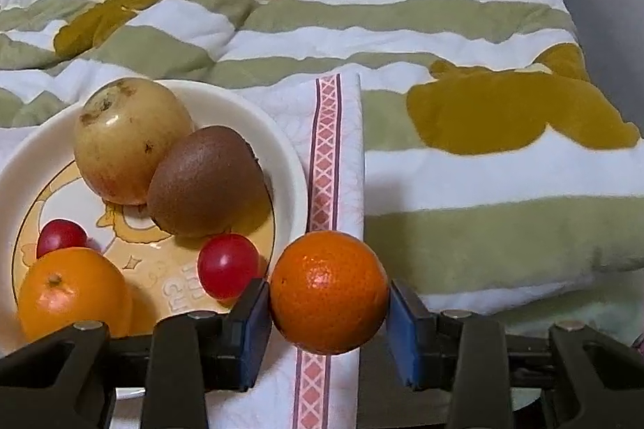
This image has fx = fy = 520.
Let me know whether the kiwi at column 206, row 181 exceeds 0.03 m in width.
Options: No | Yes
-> Yes
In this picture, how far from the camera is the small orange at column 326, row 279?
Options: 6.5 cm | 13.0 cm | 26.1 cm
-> 13.0 cm
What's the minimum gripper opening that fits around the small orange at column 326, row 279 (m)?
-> 0.031 m.
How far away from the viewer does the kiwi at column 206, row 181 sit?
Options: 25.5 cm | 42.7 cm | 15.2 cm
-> 25.5 cm
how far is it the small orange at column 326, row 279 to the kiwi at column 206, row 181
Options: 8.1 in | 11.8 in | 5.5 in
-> 5.5 in
